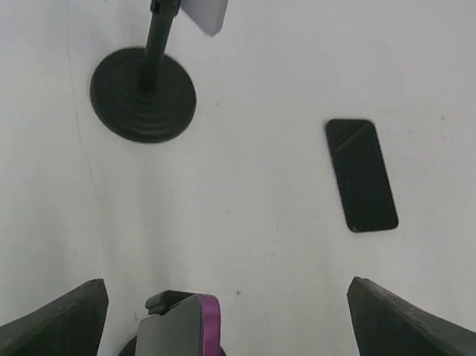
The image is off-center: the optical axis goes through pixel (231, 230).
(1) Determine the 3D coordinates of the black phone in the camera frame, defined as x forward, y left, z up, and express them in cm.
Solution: (53.5, -15.2, 11.5)
